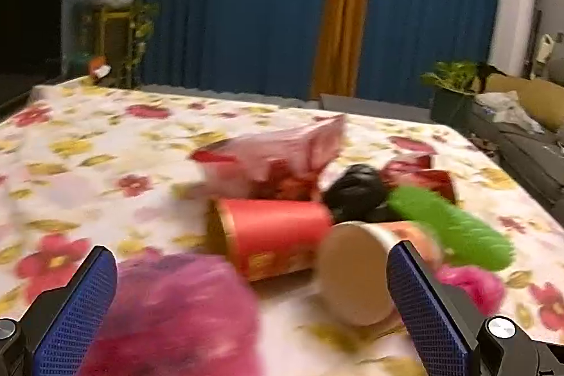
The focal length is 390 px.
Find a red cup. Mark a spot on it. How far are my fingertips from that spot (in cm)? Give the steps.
Where the fingertips would meet: at (251, 250), depth ≈ 13.1 cm
Red cup: at (265, 238), depth ≈ 25.8 cm
Forward = object depth - fingertip depth = 25.8 - 13.1 = 12.7 cm
Right of the fingertips ≈ 0.9 cm
Down from the fingertips ≈ 2.6 cm
Distance = sqrt(forward^2 + right^2 + down^2) = sqrt(12.7^2 + 0.9^2 + 2.6^2) = 13.0 cm
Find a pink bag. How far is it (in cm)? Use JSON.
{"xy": [176, 343], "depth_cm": 16.1}
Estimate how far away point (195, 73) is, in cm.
334.0
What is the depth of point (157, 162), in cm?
45.2
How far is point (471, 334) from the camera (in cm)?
6.8
